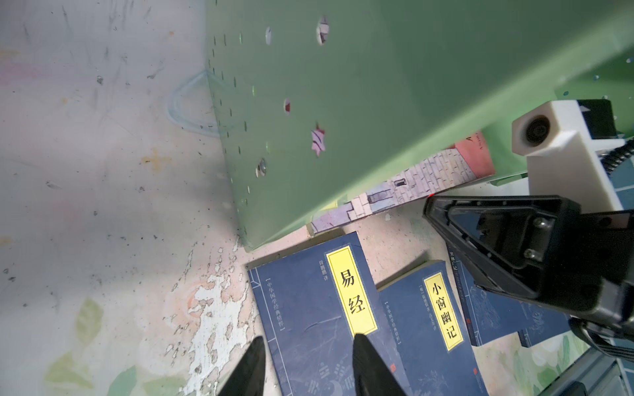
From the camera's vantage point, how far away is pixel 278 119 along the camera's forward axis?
0.316 ft

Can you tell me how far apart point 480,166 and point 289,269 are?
20.1 cm

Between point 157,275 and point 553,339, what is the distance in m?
0.677

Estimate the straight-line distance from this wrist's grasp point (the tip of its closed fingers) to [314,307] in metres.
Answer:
0.142

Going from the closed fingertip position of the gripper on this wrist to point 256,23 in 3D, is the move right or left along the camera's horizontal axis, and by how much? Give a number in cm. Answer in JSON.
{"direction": "left", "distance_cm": 2.2}

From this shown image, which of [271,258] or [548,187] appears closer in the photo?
[548,187]

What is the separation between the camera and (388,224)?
1.036ft

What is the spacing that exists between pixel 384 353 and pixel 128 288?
0.253 meters

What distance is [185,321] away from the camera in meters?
0.193

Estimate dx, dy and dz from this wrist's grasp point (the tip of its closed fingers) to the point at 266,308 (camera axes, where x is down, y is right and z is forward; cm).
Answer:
(3.2, -3.9, 12.1)

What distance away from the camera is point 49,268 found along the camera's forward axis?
0.546ft

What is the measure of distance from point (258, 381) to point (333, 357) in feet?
0.583

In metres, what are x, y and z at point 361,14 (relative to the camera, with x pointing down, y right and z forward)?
(-0.041, 0.011, 0.048)

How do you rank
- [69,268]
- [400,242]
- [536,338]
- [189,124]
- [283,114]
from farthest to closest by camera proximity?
[536,338]
[400,242]
[189,124]
[69,268]
[283,114]

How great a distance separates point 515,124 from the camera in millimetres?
172

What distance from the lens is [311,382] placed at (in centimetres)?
21.5

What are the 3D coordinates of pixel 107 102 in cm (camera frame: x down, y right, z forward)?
(-10.0, -18.7, 20.7)

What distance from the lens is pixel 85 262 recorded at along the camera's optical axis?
176 mm

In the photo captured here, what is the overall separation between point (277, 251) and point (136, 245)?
0.126 metres

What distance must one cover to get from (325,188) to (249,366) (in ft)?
0.200

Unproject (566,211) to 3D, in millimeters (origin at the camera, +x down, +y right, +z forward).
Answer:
(-3, 148, 127)

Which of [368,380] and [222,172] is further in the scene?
[222,172]

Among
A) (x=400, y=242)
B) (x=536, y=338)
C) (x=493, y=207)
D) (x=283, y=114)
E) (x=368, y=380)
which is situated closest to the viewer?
(x=368, y=380)

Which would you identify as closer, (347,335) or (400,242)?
(347,335)

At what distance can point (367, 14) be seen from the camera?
47 millimetres

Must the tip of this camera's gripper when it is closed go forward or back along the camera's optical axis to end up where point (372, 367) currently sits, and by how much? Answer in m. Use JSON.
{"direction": "back", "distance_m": 0.022}

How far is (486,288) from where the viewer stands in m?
0.162
